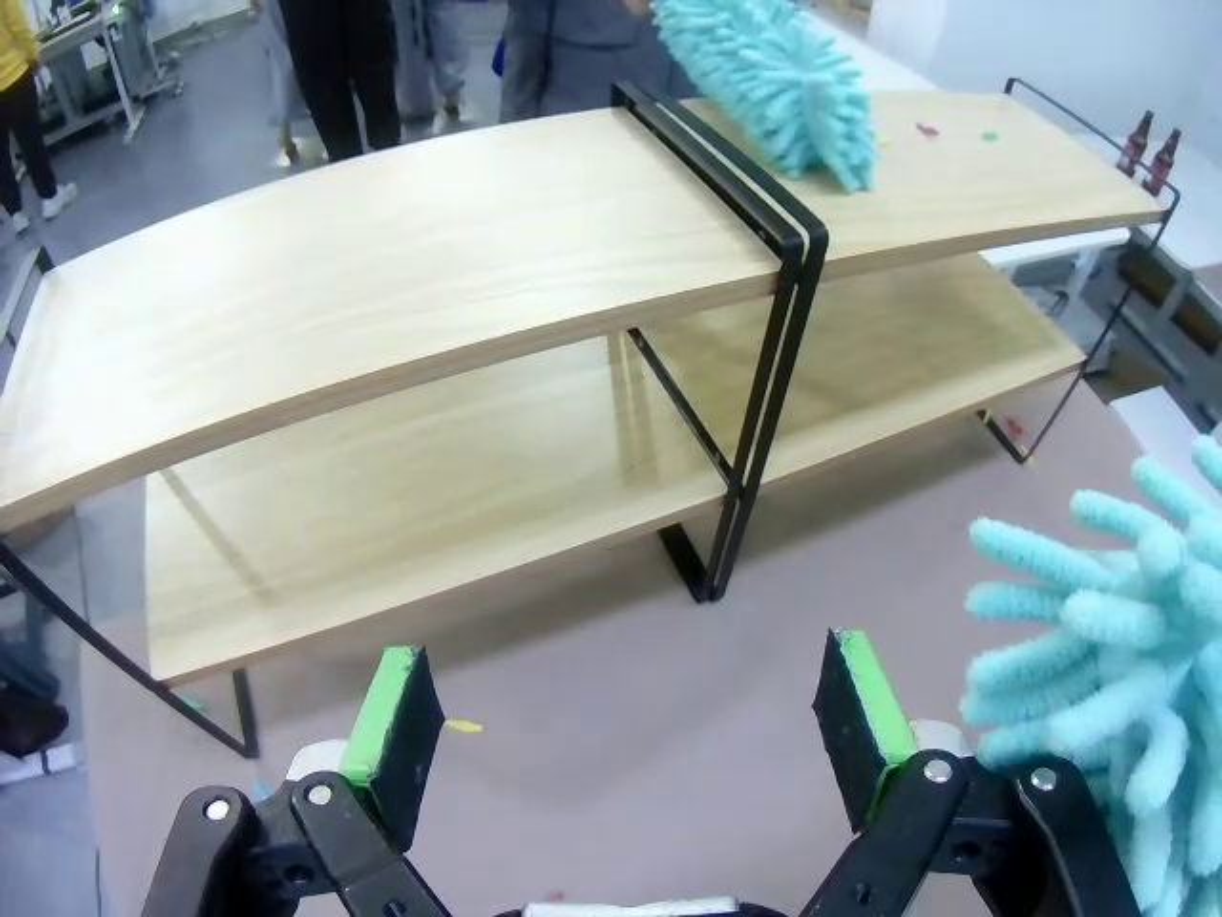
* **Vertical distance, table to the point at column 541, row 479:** 16 centimeters.
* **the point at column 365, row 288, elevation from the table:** 34 centimeters.
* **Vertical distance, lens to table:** 53 centimeters.
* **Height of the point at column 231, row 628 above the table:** 16 centimeters.
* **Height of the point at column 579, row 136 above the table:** 33 centimeters.
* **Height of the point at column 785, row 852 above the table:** 0 centimeters.
